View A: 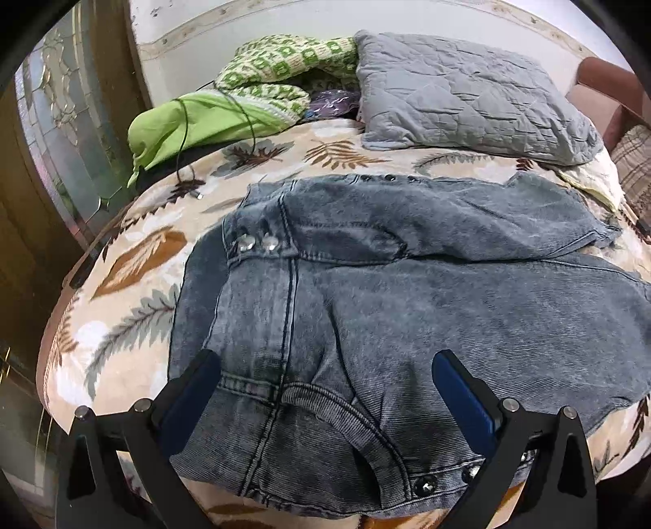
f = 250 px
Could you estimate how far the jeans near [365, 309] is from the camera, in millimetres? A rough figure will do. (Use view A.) 168 mm.
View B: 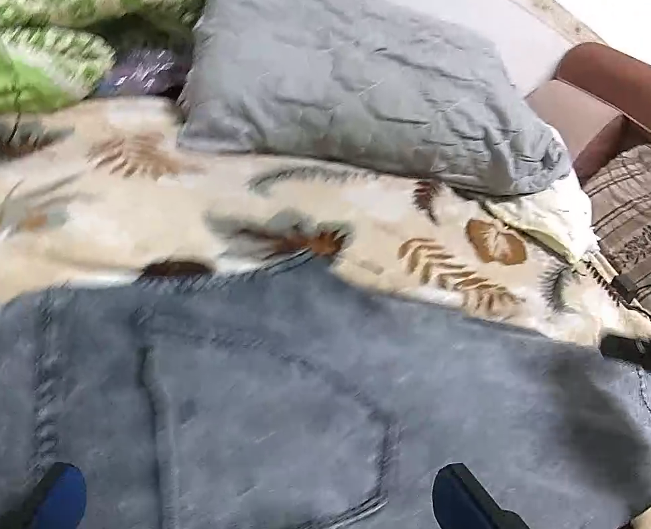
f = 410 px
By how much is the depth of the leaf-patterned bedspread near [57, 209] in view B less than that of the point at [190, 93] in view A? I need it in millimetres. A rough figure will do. 60 mm.
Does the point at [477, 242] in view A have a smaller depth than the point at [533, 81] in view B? Yep.
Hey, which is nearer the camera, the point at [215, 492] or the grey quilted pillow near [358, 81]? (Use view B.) The point at [215, 492].
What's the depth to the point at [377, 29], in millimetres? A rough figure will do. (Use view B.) 622 mm.
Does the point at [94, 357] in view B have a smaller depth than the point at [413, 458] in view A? Nope.
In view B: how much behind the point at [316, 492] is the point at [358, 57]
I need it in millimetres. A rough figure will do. 417 mm.
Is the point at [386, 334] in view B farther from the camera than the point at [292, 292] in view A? Yep.
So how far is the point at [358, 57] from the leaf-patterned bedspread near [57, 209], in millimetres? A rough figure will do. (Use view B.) 473 mm.
